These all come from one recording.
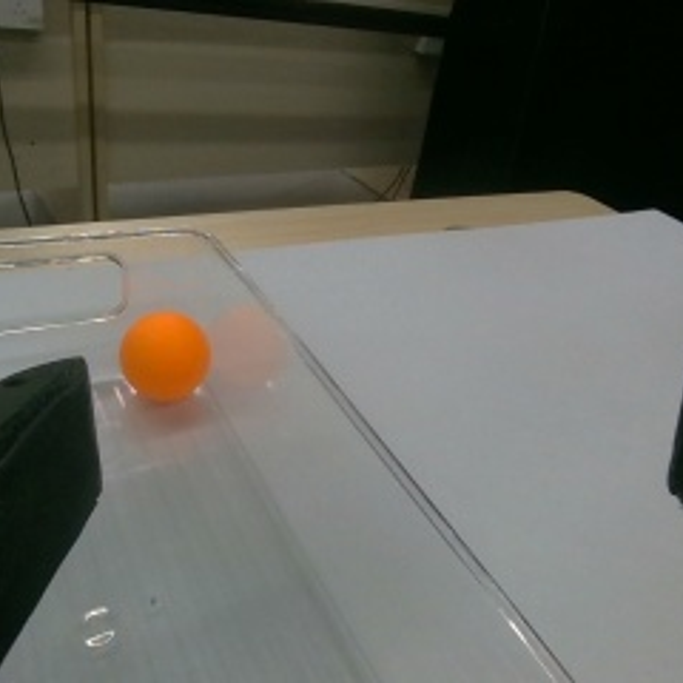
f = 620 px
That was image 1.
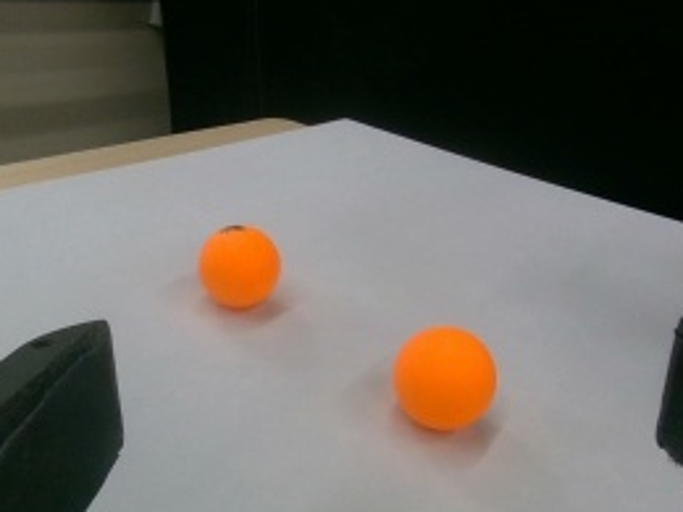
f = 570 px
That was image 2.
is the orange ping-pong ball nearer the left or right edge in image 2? right
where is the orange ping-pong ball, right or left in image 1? left
